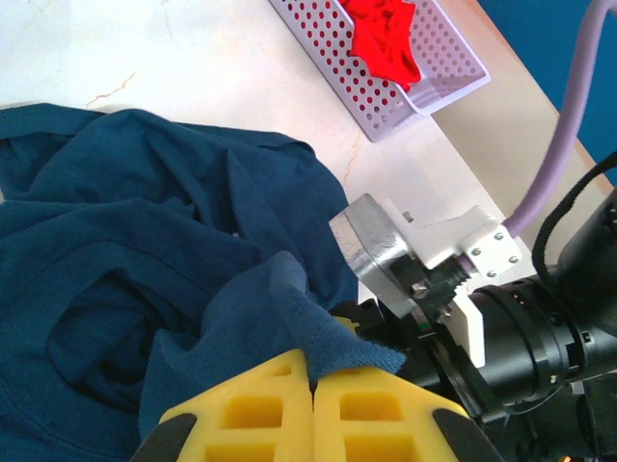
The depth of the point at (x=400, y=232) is 14.1 cm.
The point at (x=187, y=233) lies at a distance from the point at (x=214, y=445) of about 22.6 cm.
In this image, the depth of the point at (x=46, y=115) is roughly 27.7 cm.
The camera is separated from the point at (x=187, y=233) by 27.0 cm.
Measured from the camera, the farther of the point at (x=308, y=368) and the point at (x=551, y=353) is the point at (x=551, y=353).
